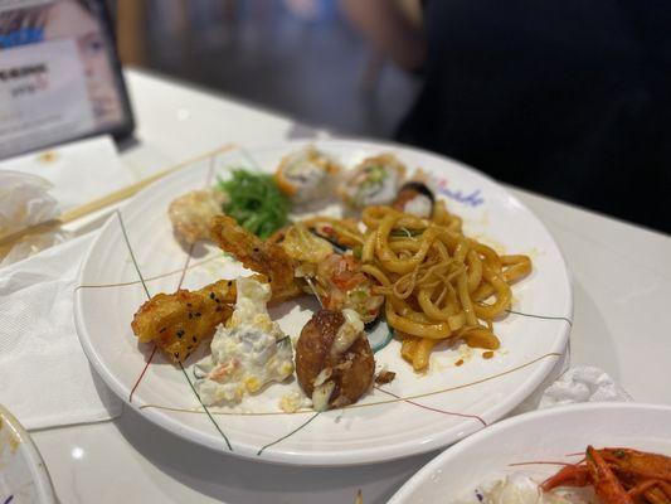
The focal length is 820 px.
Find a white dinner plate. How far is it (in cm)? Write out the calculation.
Position in the image: (384, 406)
Opposite edges: (78, 315), (565, 338)
Apparent size = sqrt((565 - 78)^2 + (338 - 315)^2) = 488 px
Actual size: about 24.6 cm
Depth = focal length * actual size / apparent size = 820 * 24.6 / 488 = 41.3 cm
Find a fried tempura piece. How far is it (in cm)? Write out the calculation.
Position in the image: (184, 318)
Opposite edges: (139, 338), (236, 294)
Apparent size = sqrt((236 - 139)^2 + (338 - 294)^2) = 107 px
Actual size: about 5.4 cm
Depth = focal length * actual size / apparent size = 820 * 5.4 / 107 = 41.4 cm
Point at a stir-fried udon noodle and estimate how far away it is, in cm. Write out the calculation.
Position in the image: (436, 279)
Opposite edges: (361, 219), (499, 342)
Apparent size = sqrt((499 - 361)^2 + (342 - 219)^2) = 185 px
Actual size: about 10.2 cm
Depth = focal length * actual size / apparent size = 820 * 10.2 / 185 = 45.2 cm
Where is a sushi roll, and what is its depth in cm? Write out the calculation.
Position in the image: (373, 182)
Opposite edges: (343, 199), (403, 165)
Apparent size = sqrt((403 - 343)^2 + (199 - 165)^2) = 69 px
Actual size: about 4.6 cm
Depth = focal length * actual size / apparent size = 820 * 4.6 / 69 = 54.7 cm
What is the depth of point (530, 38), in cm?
65.1
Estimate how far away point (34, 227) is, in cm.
49.0
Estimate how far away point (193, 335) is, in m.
0.420
